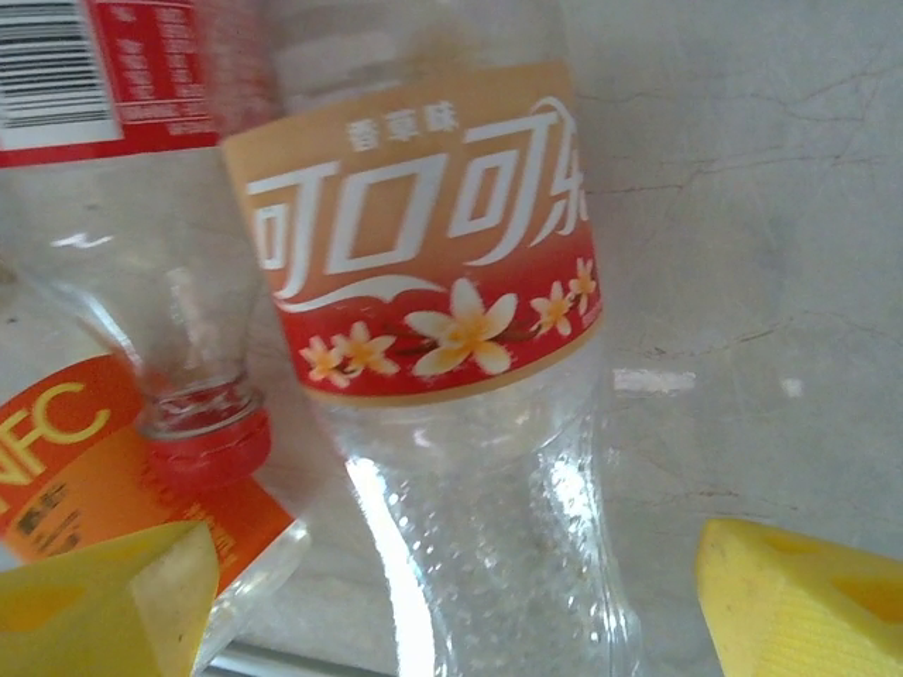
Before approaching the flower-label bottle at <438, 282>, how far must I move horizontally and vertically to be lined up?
0 cm left, 4 cm up

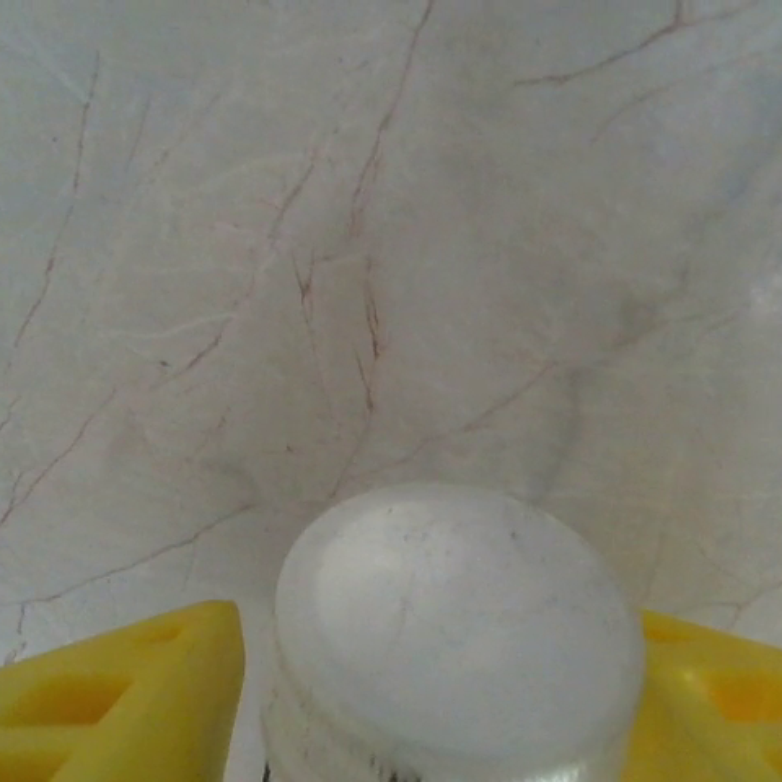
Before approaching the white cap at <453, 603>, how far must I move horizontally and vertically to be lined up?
1 cm right, 2 cm up

